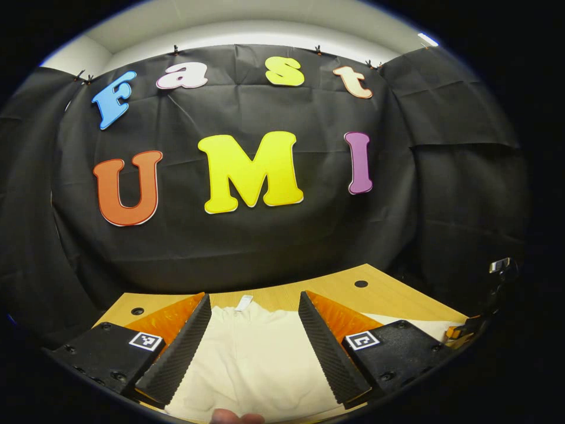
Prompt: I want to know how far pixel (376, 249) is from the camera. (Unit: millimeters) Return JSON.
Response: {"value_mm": 845}

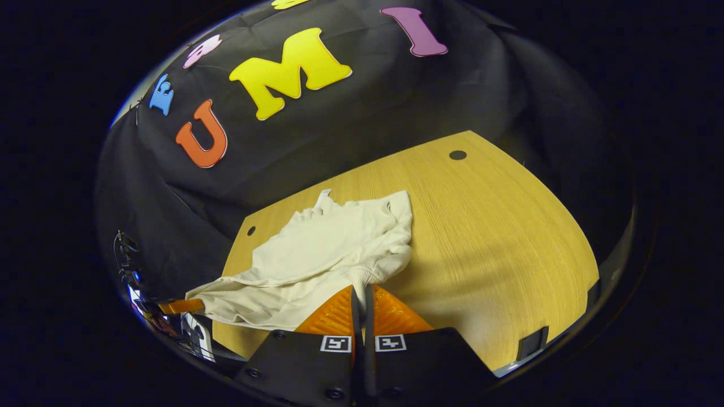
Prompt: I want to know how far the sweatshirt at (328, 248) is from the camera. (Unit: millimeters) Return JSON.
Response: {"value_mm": 422}

